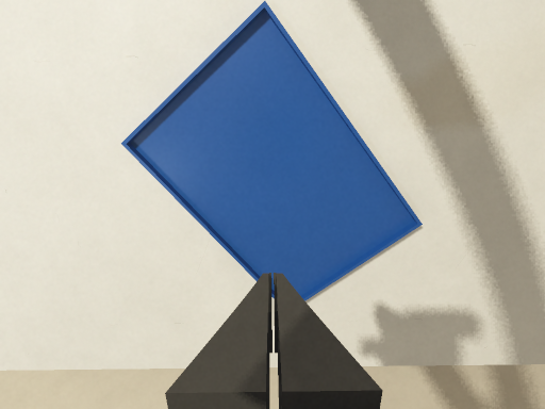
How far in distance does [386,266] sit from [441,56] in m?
0.218

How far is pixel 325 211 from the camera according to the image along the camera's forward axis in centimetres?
29.5

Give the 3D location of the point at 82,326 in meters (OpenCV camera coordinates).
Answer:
(-0.244, 0.156, 0.354)

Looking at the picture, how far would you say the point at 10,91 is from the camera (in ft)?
0.859

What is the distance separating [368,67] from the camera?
251mm

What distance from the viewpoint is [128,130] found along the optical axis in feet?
0.894

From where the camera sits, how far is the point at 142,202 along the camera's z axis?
11.71 inches

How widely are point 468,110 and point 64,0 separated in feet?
1.234

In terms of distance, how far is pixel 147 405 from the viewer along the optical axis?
582 mm

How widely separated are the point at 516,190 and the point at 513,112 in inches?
3.19

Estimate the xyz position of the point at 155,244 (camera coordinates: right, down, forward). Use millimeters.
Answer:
(-133, 45, 314)

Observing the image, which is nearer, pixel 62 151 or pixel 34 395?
pixel 62 151

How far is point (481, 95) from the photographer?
25.8 cm

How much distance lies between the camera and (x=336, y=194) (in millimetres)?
289

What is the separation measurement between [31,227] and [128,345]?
0.187 m

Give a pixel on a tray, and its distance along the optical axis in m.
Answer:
(271,162), 0.278 m

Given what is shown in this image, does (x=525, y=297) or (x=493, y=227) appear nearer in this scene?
(x=493, y=227)
